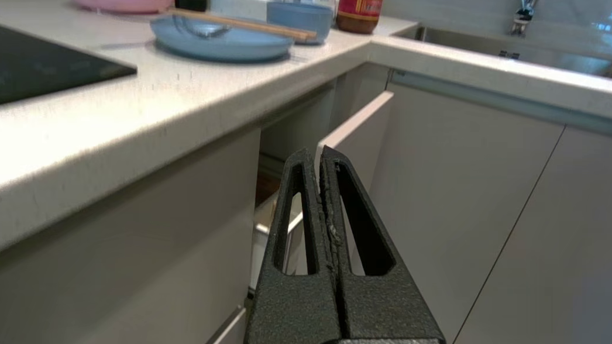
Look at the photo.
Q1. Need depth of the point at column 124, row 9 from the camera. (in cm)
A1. 66.5 centimeters.

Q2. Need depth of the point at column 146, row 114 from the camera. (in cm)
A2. 30.2 centimeters.

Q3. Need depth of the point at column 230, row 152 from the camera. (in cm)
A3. 45.7 centimeters.

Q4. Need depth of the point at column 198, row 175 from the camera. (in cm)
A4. 41.2 centimeters.

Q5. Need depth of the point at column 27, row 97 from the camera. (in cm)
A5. 29.1 centimeters.

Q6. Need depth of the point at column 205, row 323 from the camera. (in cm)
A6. 54.5 centimeters.

